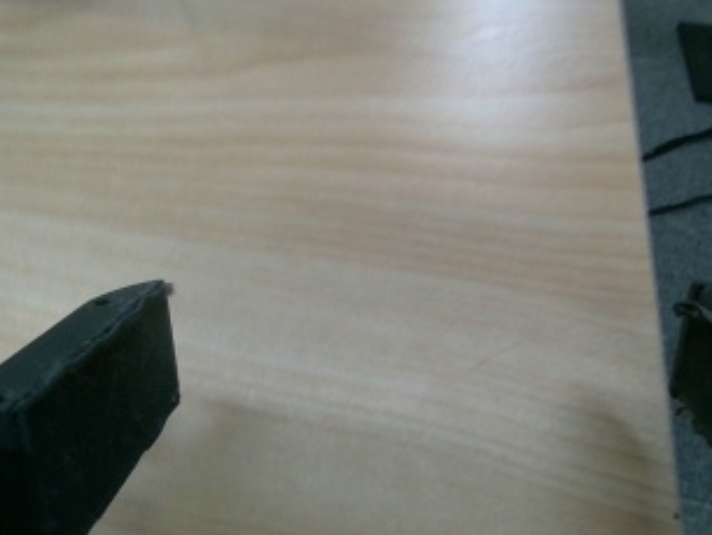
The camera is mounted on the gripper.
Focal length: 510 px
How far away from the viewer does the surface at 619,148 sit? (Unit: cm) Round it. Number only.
14
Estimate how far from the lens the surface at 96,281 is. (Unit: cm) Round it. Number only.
13
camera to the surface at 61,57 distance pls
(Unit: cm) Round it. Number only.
17
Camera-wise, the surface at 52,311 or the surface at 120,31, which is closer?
surface at 52,311
